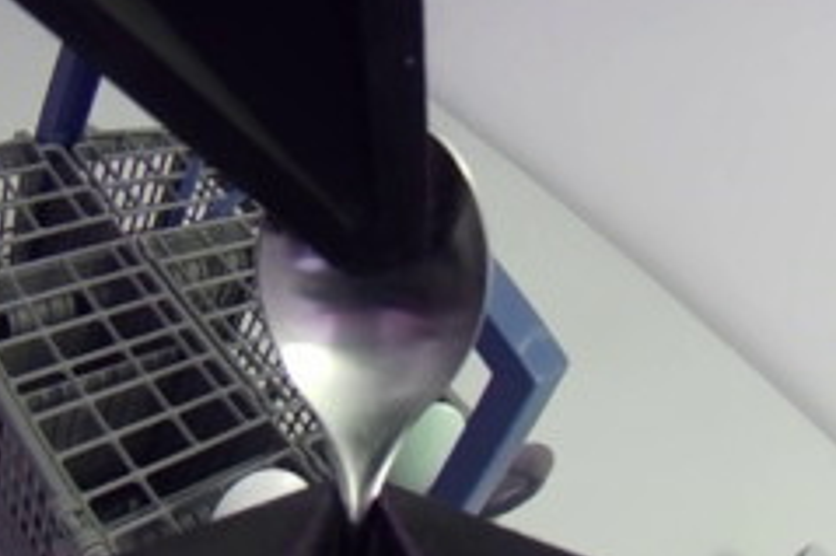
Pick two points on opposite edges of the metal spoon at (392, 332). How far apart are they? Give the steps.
Real size: about 2.5 cm
Opposite edges: (291, 376), (484, 293)
Size in pixels = sqrt((484 - 291)^2 + (376 - 293)^2) = 210 px
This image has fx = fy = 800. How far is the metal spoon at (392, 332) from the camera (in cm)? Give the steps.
Distance = focal length * real size / size in pixels = 800 * 2.5 / 210 = 9.5 cm
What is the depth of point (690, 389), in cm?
59.7
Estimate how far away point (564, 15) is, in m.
0.696
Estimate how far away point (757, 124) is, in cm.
61.8
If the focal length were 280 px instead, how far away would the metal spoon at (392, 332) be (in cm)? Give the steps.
Distance = focal length * real size / size in pixels = 280 * 2.5 / 210 = 3.3 cm
